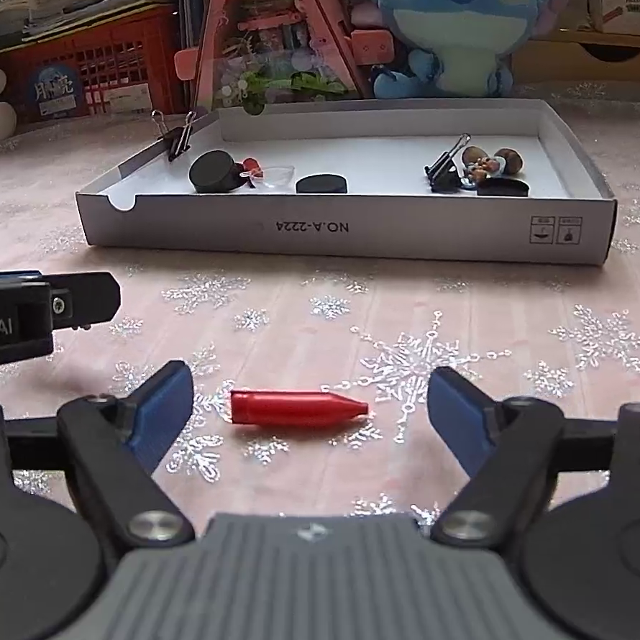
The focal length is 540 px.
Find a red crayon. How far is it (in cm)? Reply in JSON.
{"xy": [270, 409], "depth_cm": 16.9}
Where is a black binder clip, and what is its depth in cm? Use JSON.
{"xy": [442, 172], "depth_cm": 33.2}
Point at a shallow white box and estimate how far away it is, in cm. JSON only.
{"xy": [382, 143], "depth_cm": 43.8}
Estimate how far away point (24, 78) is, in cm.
63.2
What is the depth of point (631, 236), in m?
0.264
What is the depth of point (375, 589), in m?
0.046
